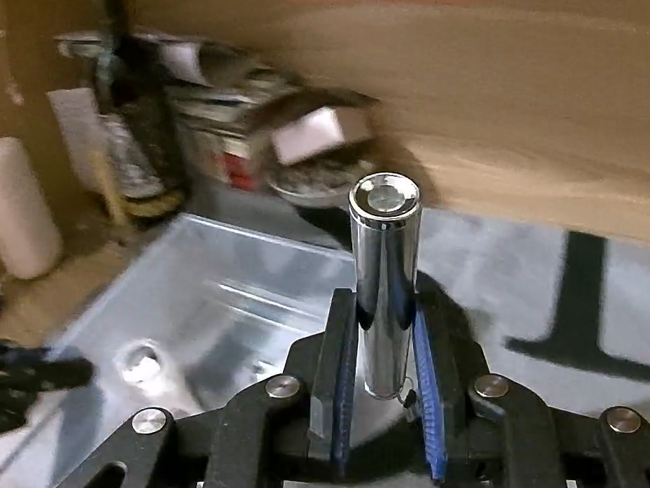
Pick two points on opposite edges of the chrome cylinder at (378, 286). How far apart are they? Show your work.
Actual size ~ 1.4 cm
Edges: (356, 288), (415, 283)
Size in pixels = sqrt((415 - 356)**2 + (288 - 283)**2) = 59 px
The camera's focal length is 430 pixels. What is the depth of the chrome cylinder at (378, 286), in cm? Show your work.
Depth = focal length * actual size / size in pixels = 430 * 1.4 / 59 = 10.2 cm
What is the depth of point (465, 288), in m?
0.334
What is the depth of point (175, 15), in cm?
47.6
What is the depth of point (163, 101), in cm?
35.4
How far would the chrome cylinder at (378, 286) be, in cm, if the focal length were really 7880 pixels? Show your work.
Depth = focal length * actual size / size in pixels = 7880 * 1.4 / 59 = 187.0 cm
